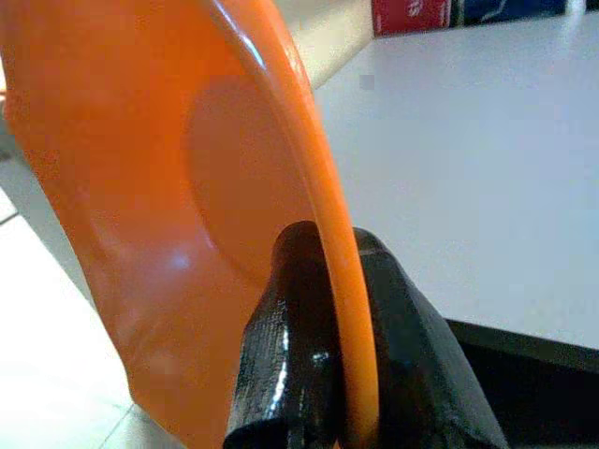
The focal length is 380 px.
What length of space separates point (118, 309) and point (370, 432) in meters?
0.176

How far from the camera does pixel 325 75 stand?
2.346 feet

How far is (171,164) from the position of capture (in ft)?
0.544

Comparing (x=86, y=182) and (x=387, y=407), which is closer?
(x=387, y=407)

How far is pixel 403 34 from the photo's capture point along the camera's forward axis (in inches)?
34.64

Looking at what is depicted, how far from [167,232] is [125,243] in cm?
2.6

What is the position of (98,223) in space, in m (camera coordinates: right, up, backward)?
(-0.100, -0.002, -0.189)

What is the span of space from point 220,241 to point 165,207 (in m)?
0.034

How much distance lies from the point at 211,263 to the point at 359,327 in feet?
0.415

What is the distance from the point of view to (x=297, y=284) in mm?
65

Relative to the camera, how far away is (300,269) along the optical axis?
68mm

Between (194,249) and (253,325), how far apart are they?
121 mm

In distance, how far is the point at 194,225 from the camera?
0.571 feet

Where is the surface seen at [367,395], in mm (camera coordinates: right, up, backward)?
(10, -26, -55)

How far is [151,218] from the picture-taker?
18.1 centimetres

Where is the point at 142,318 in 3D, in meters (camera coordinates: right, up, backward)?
(-0.080, -0.051, -0.194)

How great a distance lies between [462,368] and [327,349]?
21mm

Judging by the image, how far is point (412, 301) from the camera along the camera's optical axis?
2.48 inches

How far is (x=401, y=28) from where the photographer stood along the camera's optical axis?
0.869 m

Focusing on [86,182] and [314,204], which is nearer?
[314,204]
